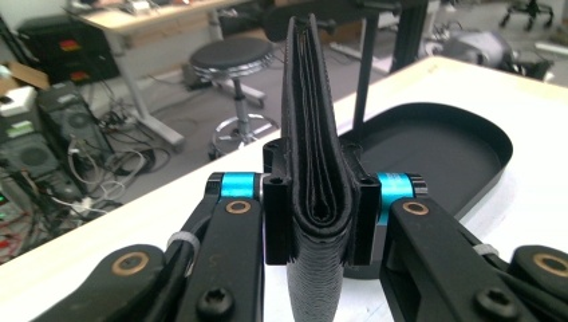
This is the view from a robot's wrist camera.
Compute the depth of the tray at [434, 154] in camera coordinates. Answer in m. Answer in a sentence.
The camera sees the tray at [434, 154] at a depth of 0.37 m.
From the camera's viewpoint, is the spot at [532, 122] closer in than the spot at [227, 145]?
yes
Find the distance between the spot at [81, 189] and the camera. Answer in m. Answer in a sentence.
The spot at [81, 189] has a depth from the camera of 1.24 m.
the depth at the spot at [150, 51] in m? Answer in a sentence.
Looking through the camera, the spot at [150, 51] is about 1.53 m away.
Judging by depth only, is the spot at [157, 93] nearer to the viewer than the spot at [192, 35]?
no
Where along the depth axis is the spot at [553, 212], counting from the camera in m? Answer in a sentence.
Seen from the camera, the spot at [553, 212] lies at a depth of 0.29 m.
how far is the spot at [553, 212] from the tray at [434, 154] in real life
Answer in m. Answer in a sentence.
In the real scene, the tray at [434, 154] and the spot at [553, 212] are separated by 0.13 m, point to point.
The spot at [227, 145] is how far from the spot at [192, 35] in m? Answer in a sentence.
The spot at [192, 35] and the spot at [227, 145] are 0.72 m apart.
